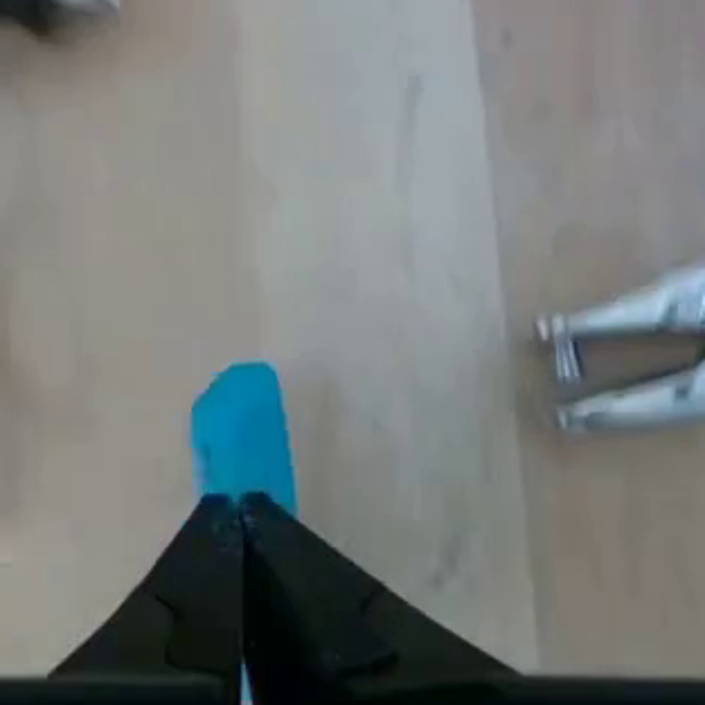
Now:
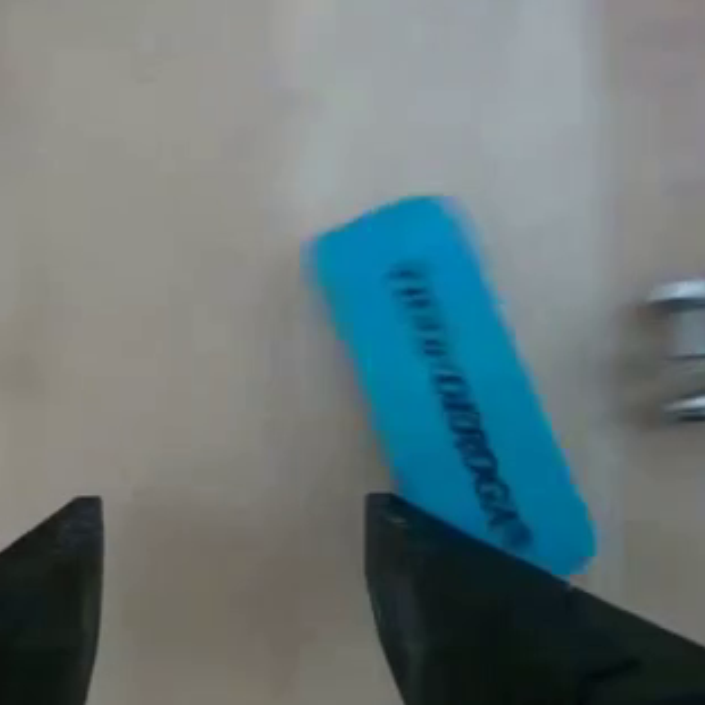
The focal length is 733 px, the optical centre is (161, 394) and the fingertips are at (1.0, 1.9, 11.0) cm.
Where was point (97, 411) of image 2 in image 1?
[139, 447]
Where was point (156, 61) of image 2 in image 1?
[154, 174]
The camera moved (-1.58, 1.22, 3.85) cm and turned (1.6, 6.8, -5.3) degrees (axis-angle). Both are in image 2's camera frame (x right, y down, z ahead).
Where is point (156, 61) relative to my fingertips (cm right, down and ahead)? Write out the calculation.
In image 1: (154, 174)
Lens distortion: small
With the camera's turn undone = (154, 174) rotated by (-1.6, -6.8, 5.3) degrees = (86, 191)
Parallax in y = 191 − 61 = 130 px
Pixels from centre = 191 − 394 = -203 px
Depth = (focal length × move down − pixels from centre × move ahead) ÷ parallax = (733 × 1.22 − (-203) × 3.85) ÷ 130 = (894.26 − (-781.55)) ÷ 130 = 1675.81 ÷ 130 = 12.9 cm
Right of the camera = (x − centre x) × depth ÷ focal length = (156 − 161) × 12.9 ÷ 733 = -0.1 cm
Down from the camera = (y − centre y) × depth ÷ focal length = (61 − 394) × 12.9 ÷ 733 = -5.9 cm
Offset = (right, down, depth) − fingertips = (-0.1, -5.9, 12.9) − (1.0, 1.9, 11.0) = (-1.1, -7.8, 1.9) cm
Between the fingers? no
